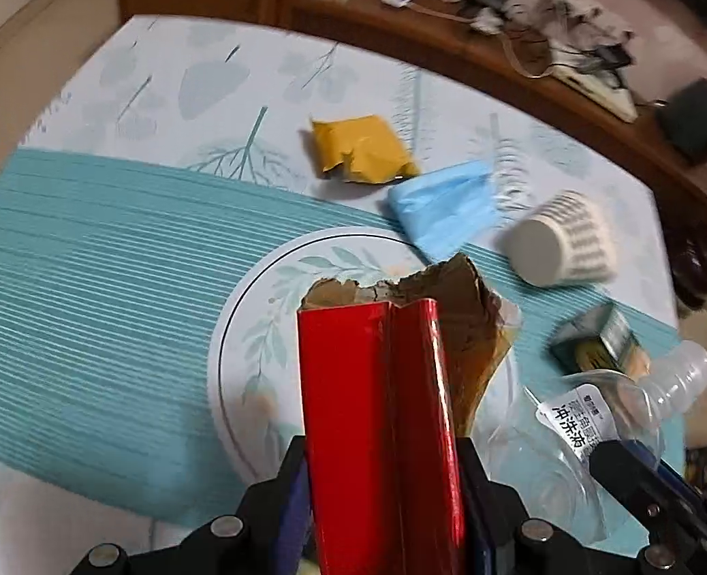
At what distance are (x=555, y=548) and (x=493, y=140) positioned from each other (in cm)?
37.7

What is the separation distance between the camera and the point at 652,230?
39.3 centimetres

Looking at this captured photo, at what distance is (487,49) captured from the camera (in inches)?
40.48

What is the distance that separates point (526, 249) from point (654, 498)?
211mm

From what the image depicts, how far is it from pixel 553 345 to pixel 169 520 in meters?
0.277

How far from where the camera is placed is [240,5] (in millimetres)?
870

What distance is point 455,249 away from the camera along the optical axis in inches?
11.52

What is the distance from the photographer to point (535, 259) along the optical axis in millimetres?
285

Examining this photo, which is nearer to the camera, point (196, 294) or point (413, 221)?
point (196, 294)

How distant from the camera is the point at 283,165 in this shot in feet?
0.973

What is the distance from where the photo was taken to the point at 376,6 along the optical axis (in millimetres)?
991

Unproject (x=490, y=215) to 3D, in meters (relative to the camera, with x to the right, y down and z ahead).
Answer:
(0.103, -0.057, 0.306)

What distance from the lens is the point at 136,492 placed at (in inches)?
7.28

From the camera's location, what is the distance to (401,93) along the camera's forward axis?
0.367 metres

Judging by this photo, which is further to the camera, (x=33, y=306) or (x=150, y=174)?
(x=150, y=174)

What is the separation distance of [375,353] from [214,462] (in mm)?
156

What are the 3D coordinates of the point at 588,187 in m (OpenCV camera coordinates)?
(0.242, -0.112, 0.383)

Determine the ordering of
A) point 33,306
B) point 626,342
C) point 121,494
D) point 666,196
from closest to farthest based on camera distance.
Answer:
1. point 121,494
2. point 33,306
3. point 626,342
4. point 666,196

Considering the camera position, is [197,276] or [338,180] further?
[338,180]

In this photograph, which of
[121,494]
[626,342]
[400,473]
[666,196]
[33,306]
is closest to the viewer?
[400,473]

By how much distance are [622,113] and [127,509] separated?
1.491m

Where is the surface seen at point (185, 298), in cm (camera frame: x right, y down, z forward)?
(-10.0, 0.5, 23.8)

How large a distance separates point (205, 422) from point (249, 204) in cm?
14.4
